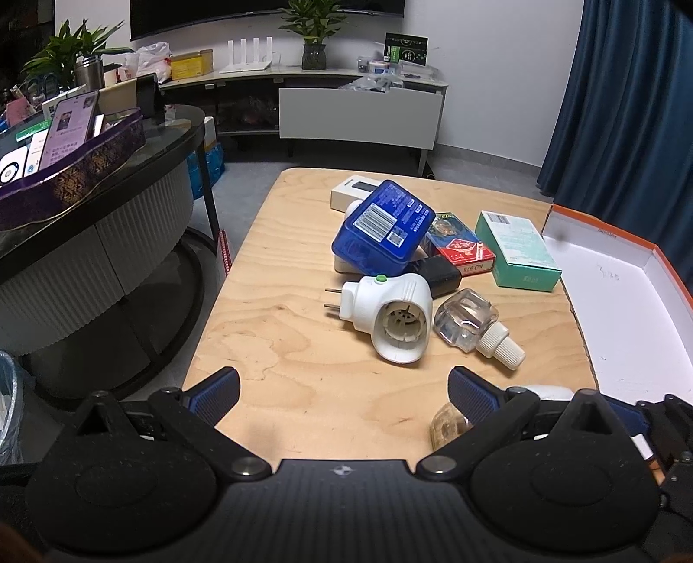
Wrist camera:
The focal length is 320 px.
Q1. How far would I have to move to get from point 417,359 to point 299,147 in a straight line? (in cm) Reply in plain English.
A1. Going straight from point 417,359 to point 299,147 covers 152.3 cm.

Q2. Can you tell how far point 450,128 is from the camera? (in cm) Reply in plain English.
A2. The estimated depth of point 450,128 from the camera is 148.3 cm.

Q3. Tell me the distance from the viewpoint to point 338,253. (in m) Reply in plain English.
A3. The z-distance from the camera to point 338,253 is 0.255 m.

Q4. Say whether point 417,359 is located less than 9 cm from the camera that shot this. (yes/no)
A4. No

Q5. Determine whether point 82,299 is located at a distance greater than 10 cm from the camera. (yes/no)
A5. Yes

